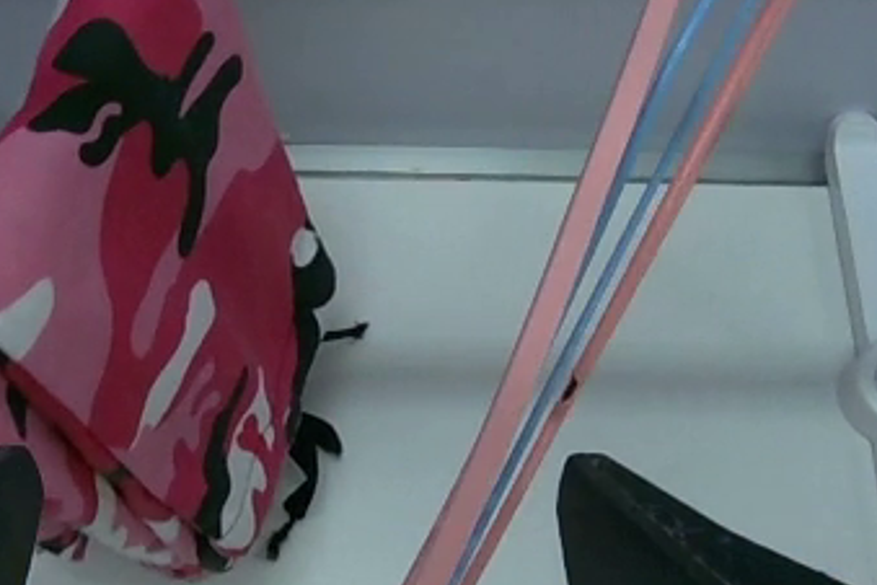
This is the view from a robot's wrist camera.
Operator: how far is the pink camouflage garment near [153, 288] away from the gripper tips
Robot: 262 mm
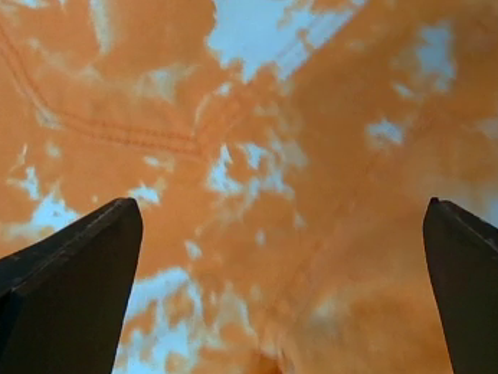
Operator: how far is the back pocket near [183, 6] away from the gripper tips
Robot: 113 mm
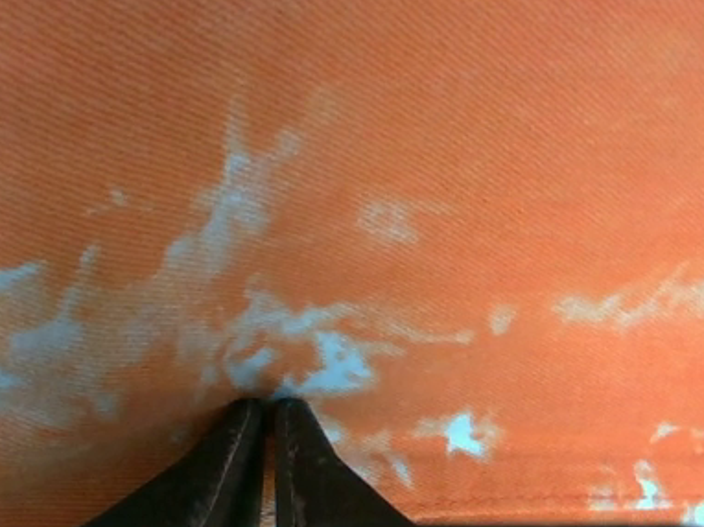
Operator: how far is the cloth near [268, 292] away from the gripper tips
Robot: 32 mm
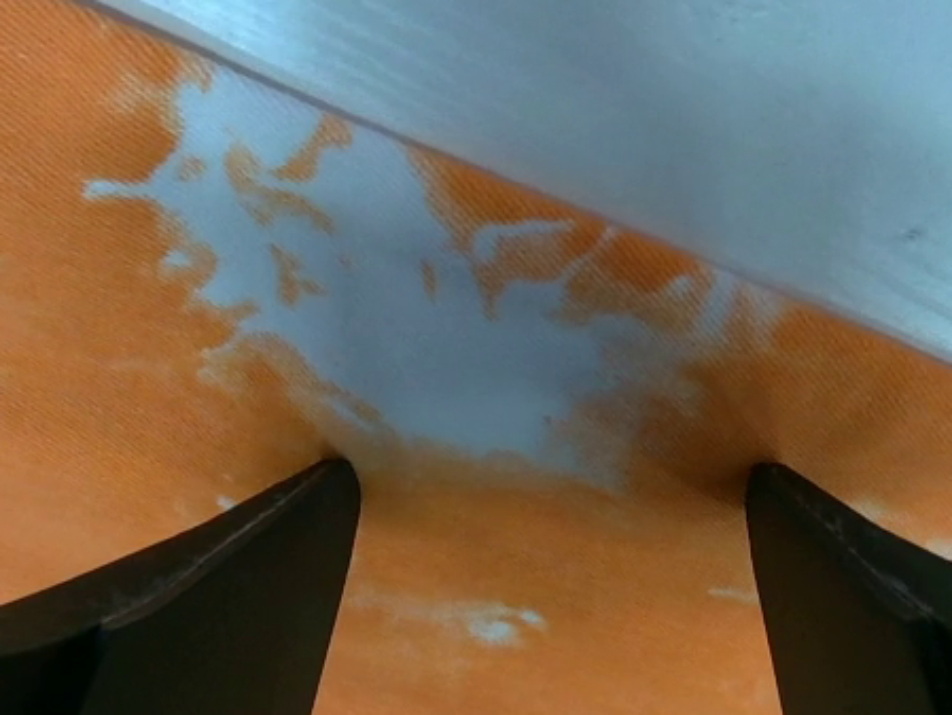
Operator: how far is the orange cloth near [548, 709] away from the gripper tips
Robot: 69 mm
